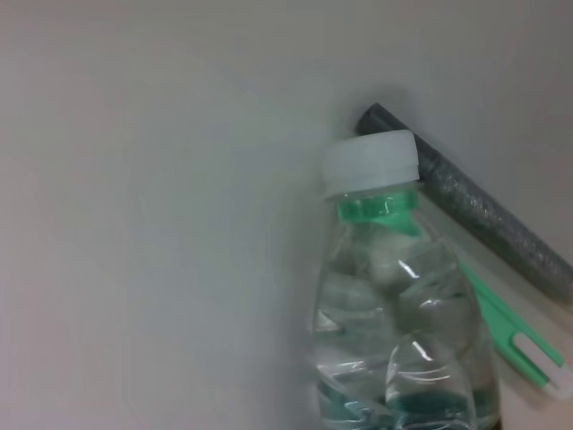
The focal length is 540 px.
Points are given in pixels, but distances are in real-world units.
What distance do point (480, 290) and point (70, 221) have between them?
158mm

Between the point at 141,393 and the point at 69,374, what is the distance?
0.086 ft

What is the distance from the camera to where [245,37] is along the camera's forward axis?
203 millimetres

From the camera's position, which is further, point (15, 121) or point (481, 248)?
point (481, 248)

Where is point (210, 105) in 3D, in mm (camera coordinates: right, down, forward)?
(-30, -41, 201)

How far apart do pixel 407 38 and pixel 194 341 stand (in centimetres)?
14.3

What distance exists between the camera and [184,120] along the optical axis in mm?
200

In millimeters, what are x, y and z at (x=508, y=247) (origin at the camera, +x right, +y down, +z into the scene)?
(87, 13, 219)

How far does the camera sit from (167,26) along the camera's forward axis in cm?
19.8

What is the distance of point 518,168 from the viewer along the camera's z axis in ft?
0.735

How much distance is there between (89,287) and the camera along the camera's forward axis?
196 millimetres

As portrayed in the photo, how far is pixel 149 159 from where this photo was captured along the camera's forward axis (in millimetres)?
198

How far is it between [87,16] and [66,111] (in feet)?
0.112

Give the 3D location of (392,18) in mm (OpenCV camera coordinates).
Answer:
(39, -77, 213)

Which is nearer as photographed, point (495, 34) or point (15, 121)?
point (15, 121)

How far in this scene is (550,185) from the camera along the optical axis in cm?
22.7

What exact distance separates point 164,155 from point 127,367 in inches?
3.09

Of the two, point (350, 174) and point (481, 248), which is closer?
point (350, 174)

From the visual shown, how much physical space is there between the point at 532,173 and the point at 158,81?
0.153 metres

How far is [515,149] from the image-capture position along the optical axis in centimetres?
22.3

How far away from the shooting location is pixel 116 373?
19.8 centimetres
